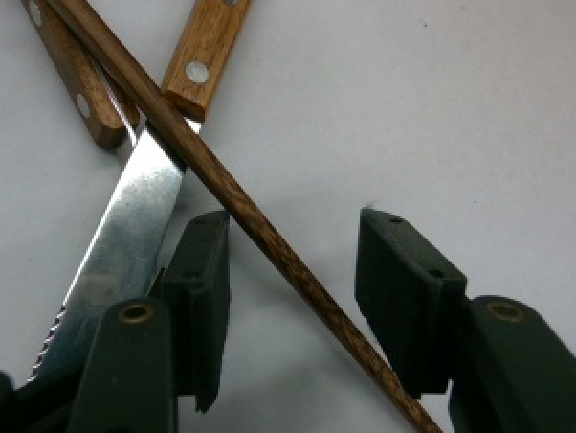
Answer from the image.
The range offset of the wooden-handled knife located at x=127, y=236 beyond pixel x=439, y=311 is 0.8 inches.
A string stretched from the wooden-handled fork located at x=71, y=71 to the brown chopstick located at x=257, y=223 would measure 2.4 inches.
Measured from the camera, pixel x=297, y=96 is 5.1 inches away.
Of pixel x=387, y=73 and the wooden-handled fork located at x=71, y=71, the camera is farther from pixel x=387, y=73.
